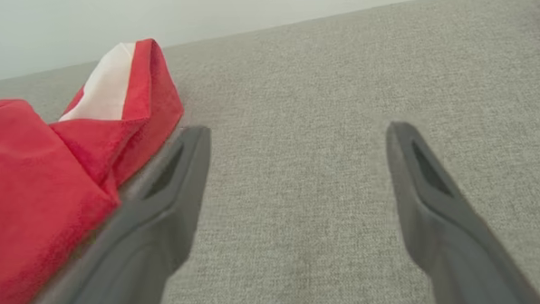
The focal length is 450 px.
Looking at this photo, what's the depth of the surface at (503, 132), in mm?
Approx. 215 millimetres
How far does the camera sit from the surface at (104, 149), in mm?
Approx. 240 millimetres
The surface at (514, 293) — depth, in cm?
Approx. 7 centimetres
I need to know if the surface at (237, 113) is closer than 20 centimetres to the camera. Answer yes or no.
No
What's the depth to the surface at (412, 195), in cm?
Approx. 9 centimetres
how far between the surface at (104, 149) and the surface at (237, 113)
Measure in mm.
Approx. 88 millimetres
